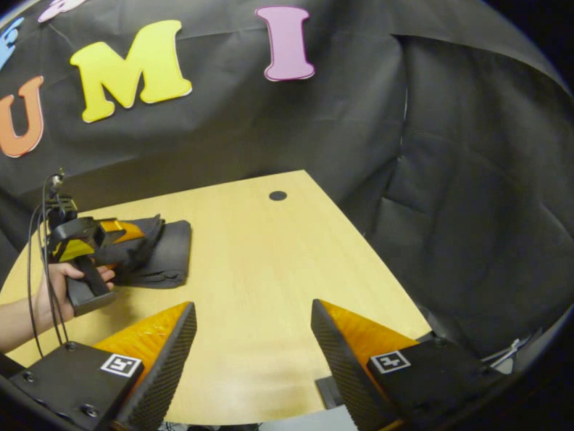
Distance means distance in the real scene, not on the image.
For the log: distance between the spot at (x=314, y=43) and the spot at (x=251, y=144)?
approx. 43 cm
How far off is the spot at (x=314, y=43) from whoever took this picture?
approx. 50 cm
I need to know which of the spot at (x=195, y=371) and the jeans at pixel (x=163, y=252) is farther from the camera.
the jeans at pixel (x=163, y=252)
How much distance lies between the table at pixel (x=257, y=256) and the jeans at pixel (x=163, y=252), point to point?
approx. 22 cm
is the table at pixel (x=257, y=256) more distant from the lens than the spot at (x=425, y=249)
Write 1 for yes and 0 for no.
0
